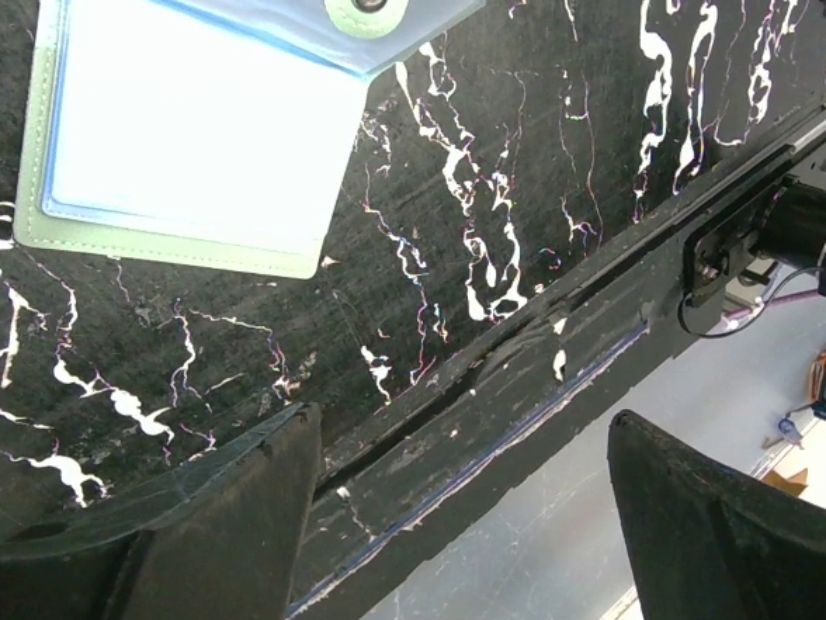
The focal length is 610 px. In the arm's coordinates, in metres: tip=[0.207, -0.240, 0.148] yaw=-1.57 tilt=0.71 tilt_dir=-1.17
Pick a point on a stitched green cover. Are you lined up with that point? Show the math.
Stitched green cover: at (41, 231)
Spot straight below the gripper: (260, 238)
Gap right in the image ≈ -0.065 m
Gap up in the image ≈ 0.021 m
Image right, in the arm's axes = (cos(yaw), sin(yaw)) = (cos(-1.57), sin(-1.57)) = (0.001, -1.000)
Image up, in the arm's axes = (-sin(yaw), cos(yaw)) = (1.000, 0.001)
Move = gap right · image right + gap up · image up = -0.065 · (0.001, -1.000) + 0.021 · (1.000, 0.001) = (0.021, 0.065) m
New position = tip + move = (0.207, -0.240) + (0.021, 0.065) = (0.228, -0.175) m
Distance to move = √(0.021² + 0.065²) = 0.068 m
Lined up (within 0.02 m)? 0.068 ≥ 0.02, so no
